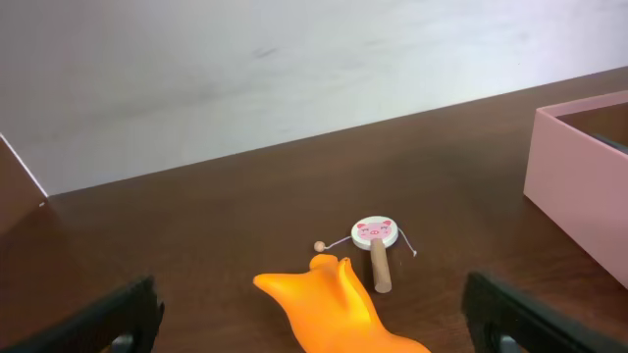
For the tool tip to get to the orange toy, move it 0.5 centimetres to the right, 10.3 centimetres down and 9.5 centimetres forward.
